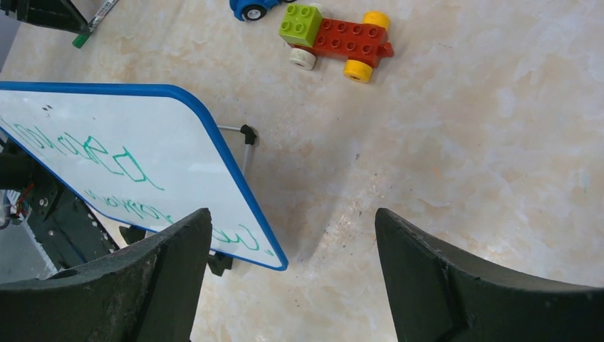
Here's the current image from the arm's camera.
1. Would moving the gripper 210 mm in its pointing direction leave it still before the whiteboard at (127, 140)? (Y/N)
N.
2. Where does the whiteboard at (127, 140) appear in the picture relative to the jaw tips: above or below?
Above.
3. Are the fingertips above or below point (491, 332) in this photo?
Above.
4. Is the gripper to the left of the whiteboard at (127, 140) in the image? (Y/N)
N.
